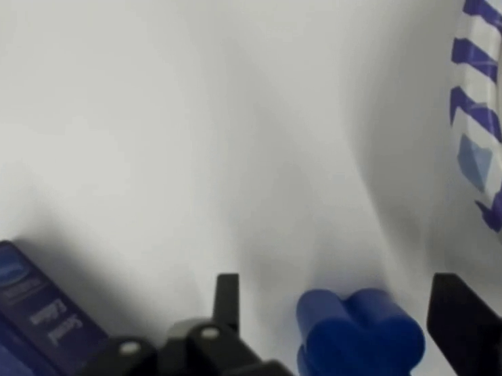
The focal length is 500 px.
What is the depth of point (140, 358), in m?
0.110
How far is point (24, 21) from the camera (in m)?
0.175
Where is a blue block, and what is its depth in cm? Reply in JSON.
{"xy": [364, 358], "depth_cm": 15.8}
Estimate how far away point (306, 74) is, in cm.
17.9
